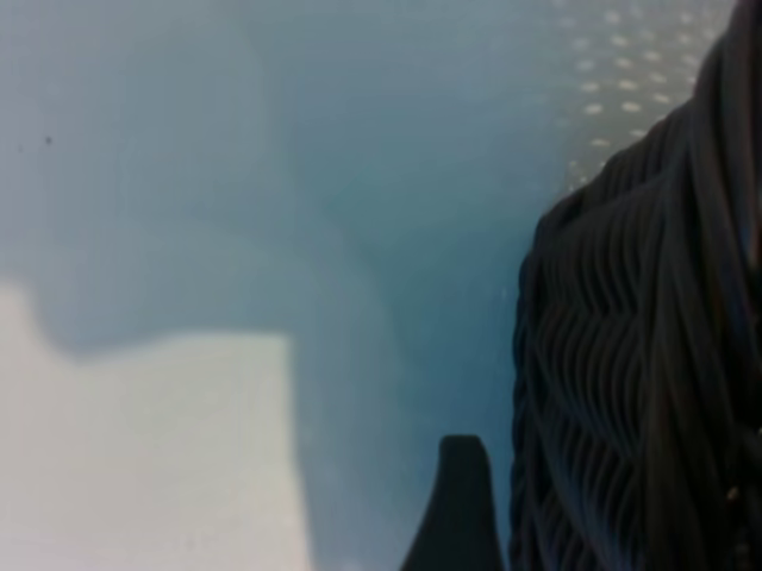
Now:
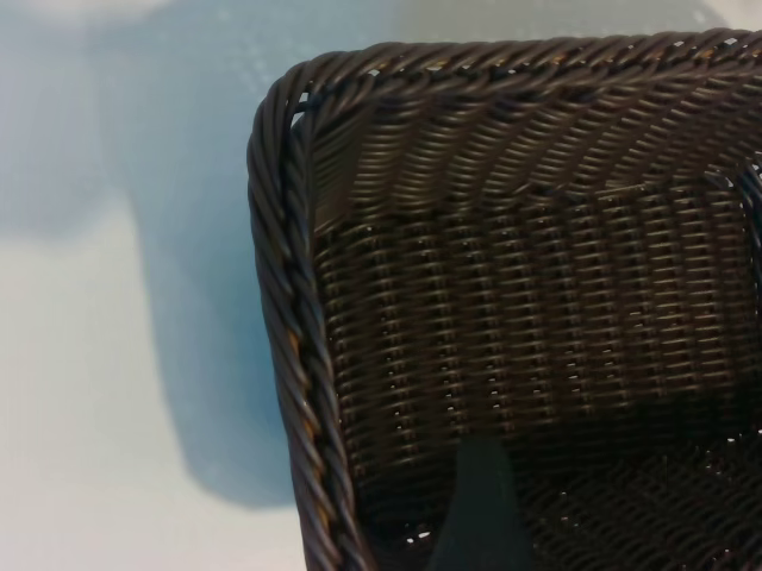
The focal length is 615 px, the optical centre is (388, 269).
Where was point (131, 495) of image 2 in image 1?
out of view
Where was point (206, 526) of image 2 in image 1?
out of view
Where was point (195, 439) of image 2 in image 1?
out of view
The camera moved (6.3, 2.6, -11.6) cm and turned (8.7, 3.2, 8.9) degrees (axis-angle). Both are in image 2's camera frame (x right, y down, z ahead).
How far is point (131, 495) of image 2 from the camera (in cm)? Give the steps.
Match in image 1: out of view, so can't triangulate
Estimated depth: about 16.9 cm
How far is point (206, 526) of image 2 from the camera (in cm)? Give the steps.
Match in image 1: out of view, so can't triangulate
Estimated depth: about 17.4 cm
